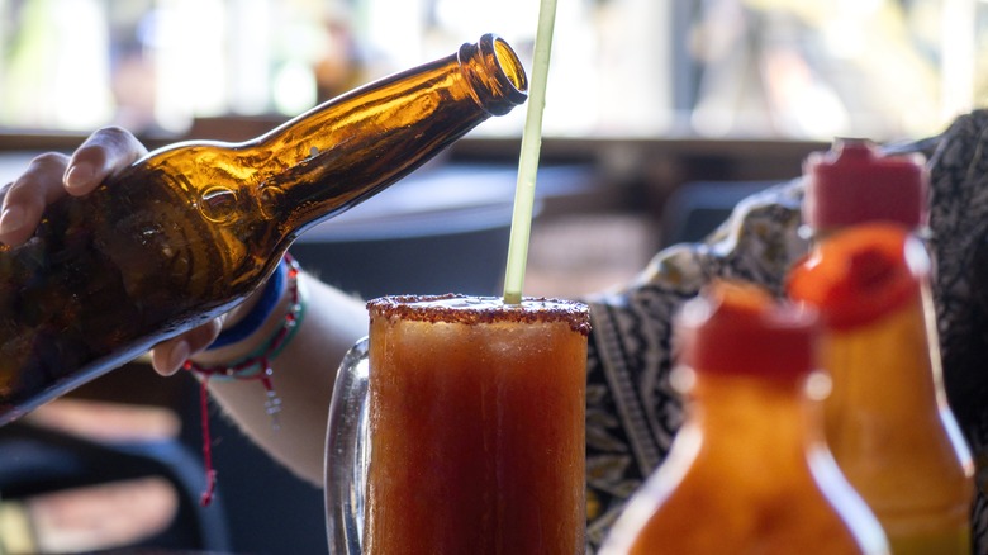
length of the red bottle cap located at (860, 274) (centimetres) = 4
